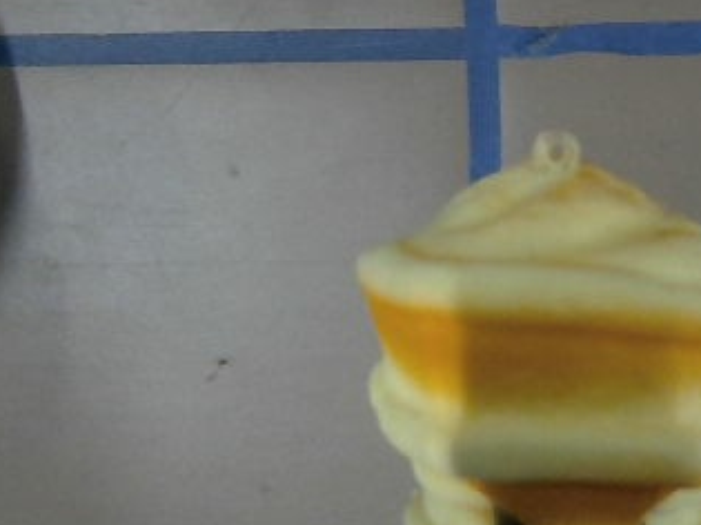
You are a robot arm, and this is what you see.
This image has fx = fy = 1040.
How far is the spot at pixel (642, 403) located from the spot at pixel (579, 74)? Answer in mm. Number only.
Answer: 195
how far between the spot at pixel (165, 12) and the spot at pixel (139, 94)
Answer in mm. Number only.
Answer: 28
Is the spot at pixel (579, 74) or is the spot at pixel (65, 305) the farther one from the camera?
Answer: spot at pixel (65, 305)
What's the depth to the spot at pixel (165, 12)? Answer in mm. Number only.
Answer: 321
What is the range offset of the spot at pixel (399, 119) behind the spot at pixel (642, 403)? Answer in mm. Number only.
Answer: 195
the depth at the spot at pixel (139, 94)? Answer in mm. Number only.
Answer: 334
From the camera, how far is the spot at pixel (297, 514)? Answer in mm. Number only.
Answer: 389
